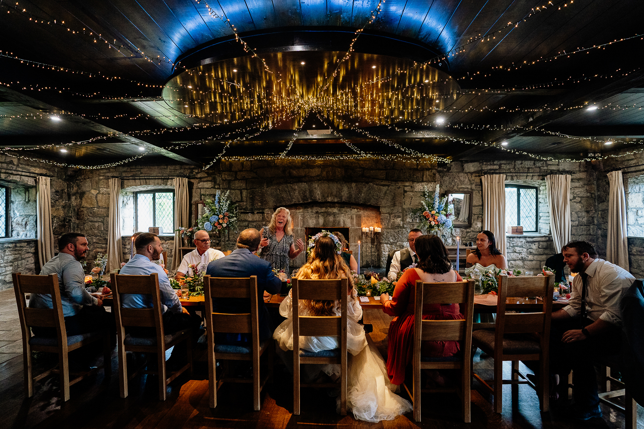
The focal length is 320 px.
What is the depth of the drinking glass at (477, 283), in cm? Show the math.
Edge pixels: (475, 269), (480, 294)
Real span: about 24.0 cm
Apparent span = sqrt((480 - 475)^2 + (294 - 269)^2) = 25 px
Depth = focal length * real span / apparent span = 320 * 24.0 / 25 = 307.2 cm
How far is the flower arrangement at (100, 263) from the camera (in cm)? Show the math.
Edge pixels: (102, 252), (96, 273)
Real span: about 22.8 cm
Apparent span = sqrt((102 - 96)^2 + (273 - 252)^2) = 22 px
Depth = focal length * real span / apparent span = 320 * 22.8 / 22 = 331.6 cm
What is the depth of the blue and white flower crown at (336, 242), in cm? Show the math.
Edge pixels: (306, 245), (341, 245)
Real span: about 32.3 cm
Apparent span = 341 - 306 = 35 px
Depth = focal length * real span / apparent span = 320 * 32.3 / 35 = 295.3 cm
